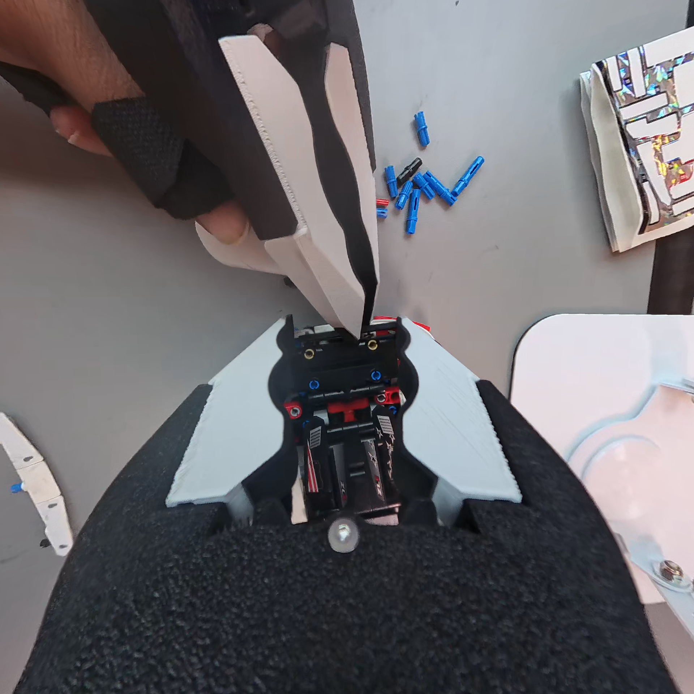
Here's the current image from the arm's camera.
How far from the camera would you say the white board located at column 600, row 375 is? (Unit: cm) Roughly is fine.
about 19 centimeters
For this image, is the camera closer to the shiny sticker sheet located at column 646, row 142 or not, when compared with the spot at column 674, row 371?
yes
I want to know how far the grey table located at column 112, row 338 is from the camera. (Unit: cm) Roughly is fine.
about 17 centimeters
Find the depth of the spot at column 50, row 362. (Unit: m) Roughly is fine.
about 0.17 meters
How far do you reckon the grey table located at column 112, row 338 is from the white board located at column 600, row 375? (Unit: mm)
about 308 millimeters
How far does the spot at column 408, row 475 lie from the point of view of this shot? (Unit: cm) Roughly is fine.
about 7 centimeters
